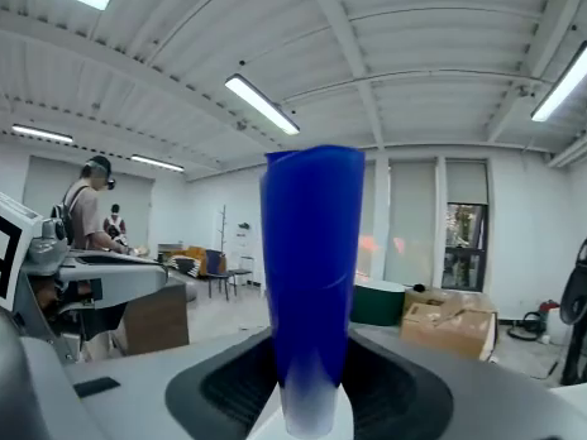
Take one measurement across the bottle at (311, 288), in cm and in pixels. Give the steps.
True size ≈ 3.0 cm
Edges: (266, 286), (350, 291)
Size in pixels = √((350 − 266)² + (291 − 286)²) = 84 px
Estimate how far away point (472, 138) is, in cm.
220.3
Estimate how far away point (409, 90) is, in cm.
175.0
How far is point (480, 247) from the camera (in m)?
2.476
